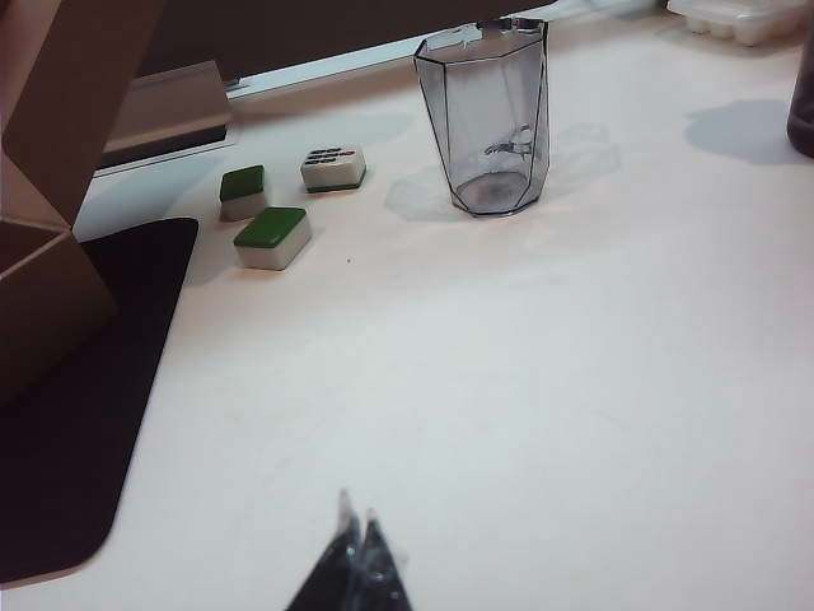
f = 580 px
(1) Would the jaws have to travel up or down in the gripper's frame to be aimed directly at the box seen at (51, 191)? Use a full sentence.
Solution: In the gripper's own frame, pointing straight at the box seen at (51, 191) requires the gripper to move down.
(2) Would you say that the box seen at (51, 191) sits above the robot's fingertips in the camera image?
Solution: Yes.
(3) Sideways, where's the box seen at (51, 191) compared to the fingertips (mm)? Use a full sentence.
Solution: Seen from the wrist camera, the box seen at (51, 191) is offset from the fingertips by 194mm to the left.
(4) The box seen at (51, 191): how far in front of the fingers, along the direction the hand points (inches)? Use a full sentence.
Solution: Along the gripper's pointing direction, the box seen at (51, 191) lies ahead of the fingertips by 9.3in.
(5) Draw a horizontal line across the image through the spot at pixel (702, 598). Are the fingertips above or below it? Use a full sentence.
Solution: The fingertips appear above the spot at pixel (702, 598) in the image.
